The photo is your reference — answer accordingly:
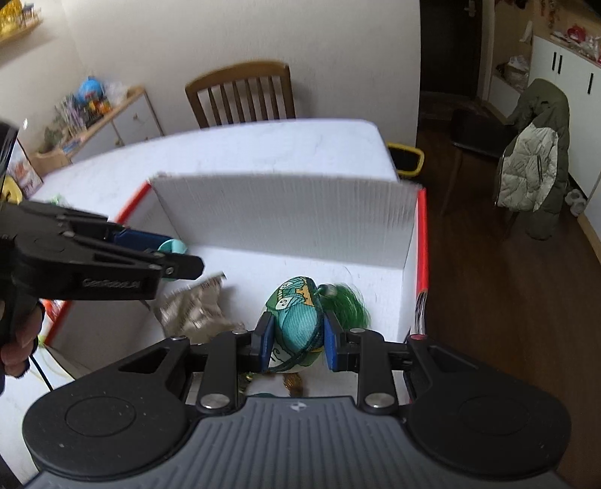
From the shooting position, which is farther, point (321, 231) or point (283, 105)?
point (283, 105)

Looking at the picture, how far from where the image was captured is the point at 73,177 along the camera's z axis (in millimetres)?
626

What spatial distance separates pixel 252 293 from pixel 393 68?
3.762 ft

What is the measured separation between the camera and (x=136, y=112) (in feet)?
3.446

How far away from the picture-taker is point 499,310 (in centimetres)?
93.5

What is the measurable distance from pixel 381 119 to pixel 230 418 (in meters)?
1.348

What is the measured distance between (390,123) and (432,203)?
49.7cm

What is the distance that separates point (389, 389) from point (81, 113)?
1.502m

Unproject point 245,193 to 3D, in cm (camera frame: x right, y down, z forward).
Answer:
(-4.9, -5.5, 25.9)

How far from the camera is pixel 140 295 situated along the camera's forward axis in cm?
13.5

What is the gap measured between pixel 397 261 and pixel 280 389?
166 mm

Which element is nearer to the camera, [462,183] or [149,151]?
[149,151]

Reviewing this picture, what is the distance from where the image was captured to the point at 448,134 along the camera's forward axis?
71.54 inches

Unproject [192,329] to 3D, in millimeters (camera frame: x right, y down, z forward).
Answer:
(-94, 70, 233)

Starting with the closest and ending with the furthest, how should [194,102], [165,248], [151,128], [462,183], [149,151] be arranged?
1. [165,248]
2. [149,151]
3. [194,102]
4. [151,128]
5. [462,183]

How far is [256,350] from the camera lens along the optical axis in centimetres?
9.0

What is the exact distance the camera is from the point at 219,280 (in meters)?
0.274

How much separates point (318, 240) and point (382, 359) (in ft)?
0.689

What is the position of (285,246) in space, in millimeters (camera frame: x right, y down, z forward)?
(-13, -6, 302)

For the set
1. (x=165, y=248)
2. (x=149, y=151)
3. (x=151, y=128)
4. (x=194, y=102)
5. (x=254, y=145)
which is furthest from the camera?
(x=151, y=128)

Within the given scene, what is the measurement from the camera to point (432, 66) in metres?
2.008

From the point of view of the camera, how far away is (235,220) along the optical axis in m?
0.292

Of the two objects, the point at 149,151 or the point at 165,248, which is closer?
the point at 165,248
